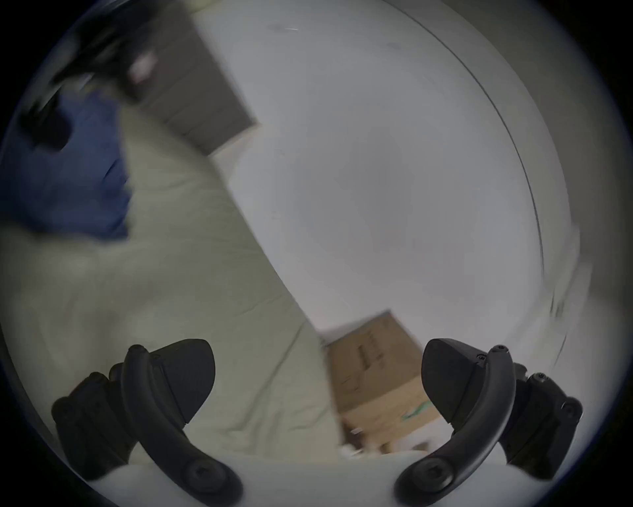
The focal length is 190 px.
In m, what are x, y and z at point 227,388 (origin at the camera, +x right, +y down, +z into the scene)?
(-0.189, 0.284, 0.301)

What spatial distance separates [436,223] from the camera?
107.5 centimetres

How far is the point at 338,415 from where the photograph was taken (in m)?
0.606

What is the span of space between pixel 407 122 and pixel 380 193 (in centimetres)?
59.6

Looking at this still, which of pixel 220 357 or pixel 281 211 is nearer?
pixel 220 357

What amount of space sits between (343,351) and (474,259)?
1.190m

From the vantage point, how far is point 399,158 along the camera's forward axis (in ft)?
3.357

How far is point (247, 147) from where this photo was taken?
1015 mm

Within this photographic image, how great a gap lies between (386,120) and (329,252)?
3.149ft

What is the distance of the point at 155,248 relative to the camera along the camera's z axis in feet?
1.074

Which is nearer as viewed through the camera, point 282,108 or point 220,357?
point 220,357

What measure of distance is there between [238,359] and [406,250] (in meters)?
1.077

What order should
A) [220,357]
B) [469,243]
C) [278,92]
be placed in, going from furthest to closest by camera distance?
[469,243]
[278,92]
[220,357]

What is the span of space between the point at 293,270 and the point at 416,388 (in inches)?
35.72

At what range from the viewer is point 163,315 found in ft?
0.891

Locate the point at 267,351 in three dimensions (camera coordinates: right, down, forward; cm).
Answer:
(-15.6, 30.8, 53.3)

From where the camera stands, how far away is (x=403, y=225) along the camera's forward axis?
108.1 cm

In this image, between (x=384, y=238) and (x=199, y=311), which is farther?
(x=384, y=238)

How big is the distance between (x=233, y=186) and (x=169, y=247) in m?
0.797

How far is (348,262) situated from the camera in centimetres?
111.1

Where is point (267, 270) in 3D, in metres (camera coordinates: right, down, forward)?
(-0.262, 0.089, 0.979)

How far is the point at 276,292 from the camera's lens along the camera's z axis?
91.2 centimetres

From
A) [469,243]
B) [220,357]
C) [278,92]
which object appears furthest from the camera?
[469,243]
